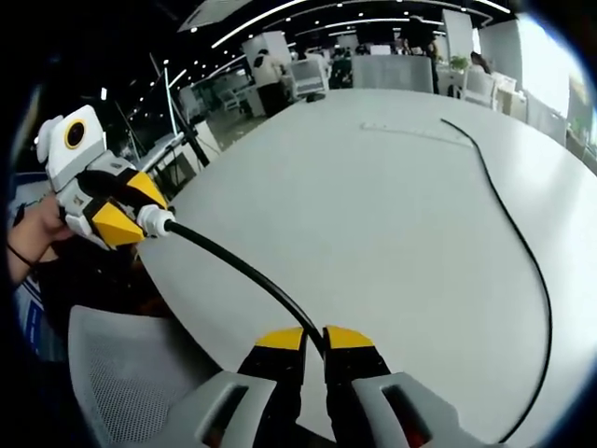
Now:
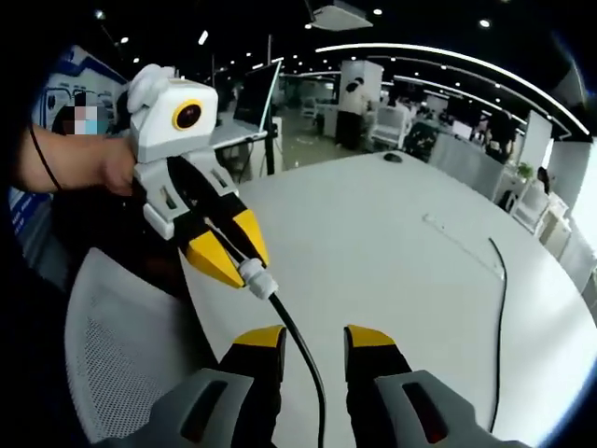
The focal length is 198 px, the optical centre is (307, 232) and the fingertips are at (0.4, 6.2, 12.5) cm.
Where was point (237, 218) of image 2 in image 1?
[130, 182]
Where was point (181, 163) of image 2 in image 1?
[86, 173]
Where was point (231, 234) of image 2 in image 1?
[129, 198]
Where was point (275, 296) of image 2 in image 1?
[177, 227]
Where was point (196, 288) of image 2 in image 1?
[170, 296]
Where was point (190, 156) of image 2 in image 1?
[93, 165]
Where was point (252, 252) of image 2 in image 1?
[147, 201]
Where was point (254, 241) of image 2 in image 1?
[147, 192]
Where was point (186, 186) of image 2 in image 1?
[92, 186]
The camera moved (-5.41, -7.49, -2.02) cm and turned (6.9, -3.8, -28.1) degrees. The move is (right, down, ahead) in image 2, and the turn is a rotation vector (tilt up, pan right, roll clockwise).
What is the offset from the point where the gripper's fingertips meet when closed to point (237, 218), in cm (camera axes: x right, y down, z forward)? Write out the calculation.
In image 1: (130, 182)
Lens distortion: too large to triangulate
Estimated depth: about 14.4 cm
Right of the camera: about -5.3 cm
Down from the camera: about -1.0 cm
From the fingertips = (right, down, depth) - fingertips = (-5.3, -1.0, 14.4) - (0.4, 6.2, 12.5) = (-5.7, -7.2, 1.9) cm
Is that point where the fingertips would close? no
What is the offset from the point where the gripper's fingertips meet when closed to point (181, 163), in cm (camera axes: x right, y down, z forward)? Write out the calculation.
In image 1: (86, 173)
Lens distortion: too large to triangulate
Estimated depth: about 13.8 cm
Right of the camera: about -10.9 cm
Down from the camera: about -5.9 cm
From the fingertips = (right, down, depth) - fingertips = (-10.9, -5.9, 13.8) - (0.4, 6.2, 12.5) = (-11.3, -12.1, 1.3) cm
Is that point where the fingertips would close? no
